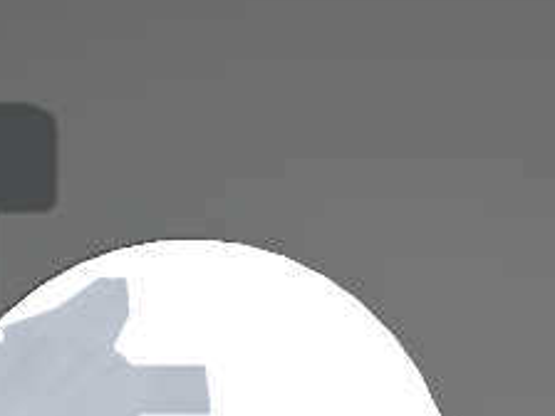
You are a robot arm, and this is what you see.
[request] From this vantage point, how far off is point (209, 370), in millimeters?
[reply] roughly 404 mm
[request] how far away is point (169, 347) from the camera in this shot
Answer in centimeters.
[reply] roughly 40.7 cm
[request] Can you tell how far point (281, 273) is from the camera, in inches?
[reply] roughly 16.3 in
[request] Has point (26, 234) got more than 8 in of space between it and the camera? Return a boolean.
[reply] true
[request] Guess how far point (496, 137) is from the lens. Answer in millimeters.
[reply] roughly 469 mm
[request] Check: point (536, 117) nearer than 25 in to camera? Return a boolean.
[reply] true
